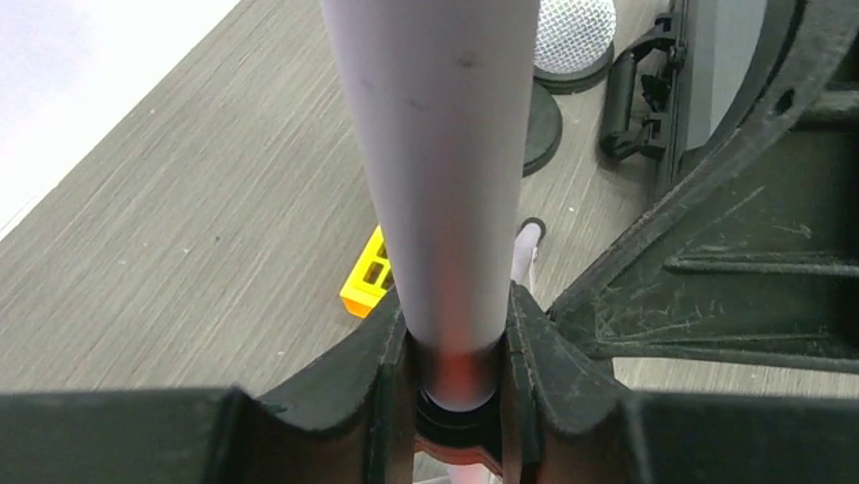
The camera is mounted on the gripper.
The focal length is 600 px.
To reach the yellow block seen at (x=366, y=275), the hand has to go left.
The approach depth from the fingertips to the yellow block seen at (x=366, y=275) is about 16.4 centimetres.
